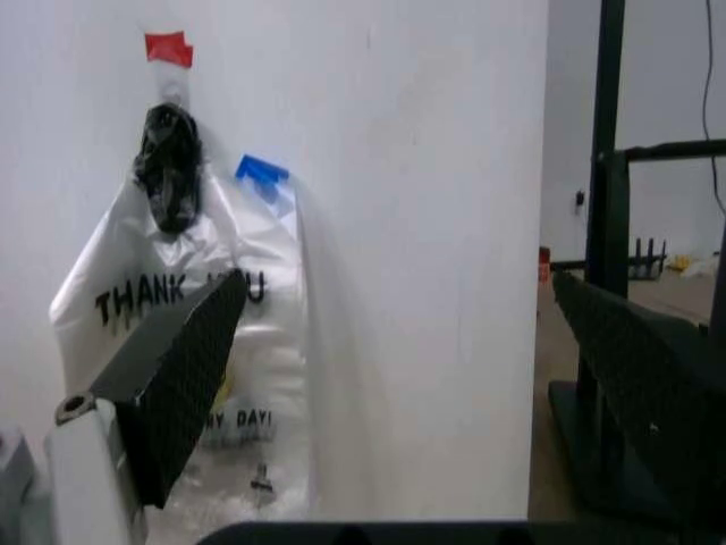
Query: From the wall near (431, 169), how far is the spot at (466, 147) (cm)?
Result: 5.3
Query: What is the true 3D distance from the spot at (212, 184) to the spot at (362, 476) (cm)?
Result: 38.8
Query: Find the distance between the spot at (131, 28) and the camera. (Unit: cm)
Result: 46.5
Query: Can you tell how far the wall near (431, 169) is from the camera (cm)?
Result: 50.7
